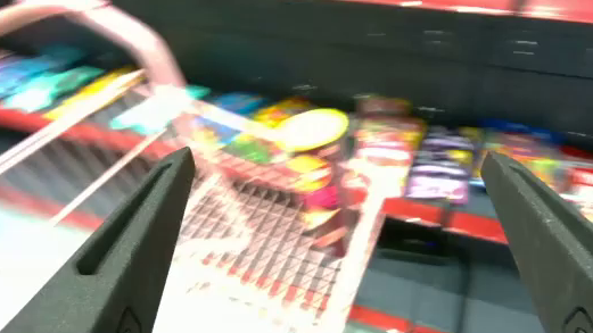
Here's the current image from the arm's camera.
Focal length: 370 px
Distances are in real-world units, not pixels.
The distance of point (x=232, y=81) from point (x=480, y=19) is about 668 millimeters.
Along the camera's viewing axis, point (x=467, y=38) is 793 millimeters out.
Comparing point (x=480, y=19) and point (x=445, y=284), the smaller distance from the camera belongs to point (x=480, y=19).
